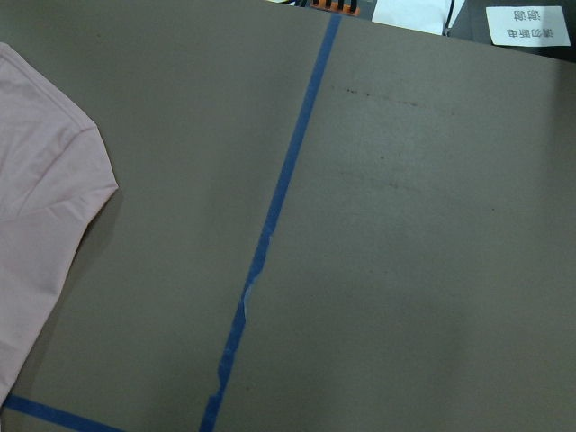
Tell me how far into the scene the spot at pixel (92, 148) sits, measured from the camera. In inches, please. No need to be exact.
15 inches
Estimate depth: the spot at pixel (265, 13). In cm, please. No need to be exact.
41 centimeters
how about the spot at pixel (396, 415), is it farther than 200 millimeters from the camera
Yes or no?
yes
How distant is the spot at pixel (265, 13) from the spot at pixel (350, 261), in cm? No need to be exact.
26 centimeters
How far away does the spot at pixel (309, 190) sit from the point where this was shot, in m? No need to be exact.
0.36 meters
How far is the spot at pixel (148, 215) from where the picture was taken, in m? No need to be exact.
0.36 meters
